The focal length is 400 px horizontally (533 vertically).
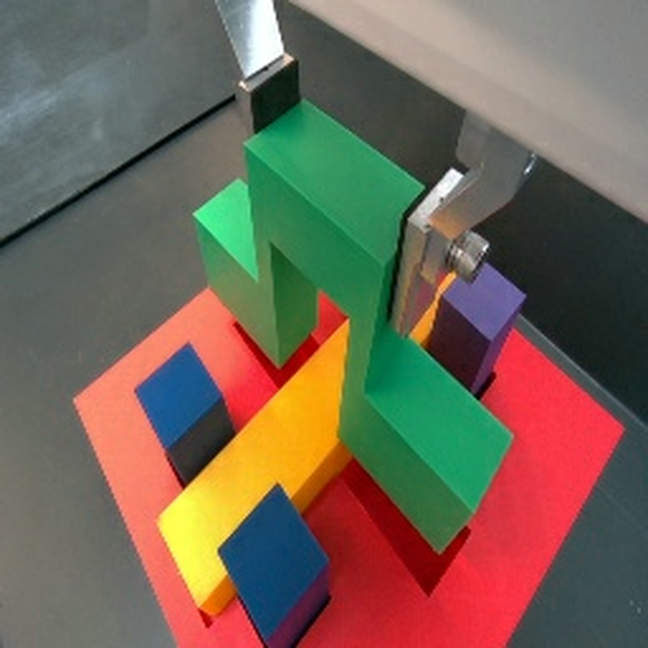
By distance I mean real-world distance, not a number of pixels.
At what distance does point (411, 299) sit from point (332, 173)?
4.2cm

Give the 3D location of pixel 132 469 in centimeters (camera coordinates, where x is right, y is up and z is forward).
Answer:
(-10.3, -6.1, 21.9)

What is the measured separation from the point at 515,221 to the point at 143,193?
0.349 m

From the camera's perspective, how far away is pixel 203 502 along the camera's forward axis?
0.182 metres

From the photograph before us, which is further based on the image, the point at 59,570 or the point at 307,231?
the point at 59,570

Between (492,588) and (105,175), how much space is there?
43.4 cm

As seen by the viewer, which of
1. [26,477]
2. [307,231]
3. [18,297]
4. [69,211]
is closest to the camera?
[307,231]

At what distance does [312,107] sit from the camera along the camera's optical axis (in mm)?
152

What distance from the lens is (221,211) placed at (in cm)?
20.5

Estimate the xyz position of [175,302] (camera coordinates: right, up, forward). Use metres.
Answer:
(-0.121, 0.013, 0.339)

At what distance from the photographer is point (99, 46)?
1.337ft

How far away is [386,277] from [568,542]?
0.217 metres

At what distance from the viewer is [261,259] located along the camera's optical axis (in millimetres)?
171

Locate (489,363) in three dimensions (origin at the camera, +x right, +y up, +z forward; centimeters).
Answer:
(9.4, -1.6, 21.4)

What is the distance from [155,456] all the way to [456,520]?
16.2 cm

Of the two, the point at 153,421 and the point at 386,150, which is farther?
the point at 386,150

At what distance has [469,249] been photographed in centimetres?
10.5

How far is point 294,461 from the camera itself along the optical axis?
0.188 m

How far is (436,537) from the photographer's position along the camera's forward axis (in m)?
0.166

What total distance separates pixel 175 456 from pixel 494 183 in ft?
0.489

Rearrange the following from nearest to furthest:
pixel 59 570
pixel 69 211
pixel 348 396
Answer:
pixel 348 396 → pixel 59 570 → pixel 69 211

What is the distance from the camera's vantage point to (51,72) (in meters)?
0.390

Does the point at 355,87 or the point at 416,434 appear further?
the point at 355,87
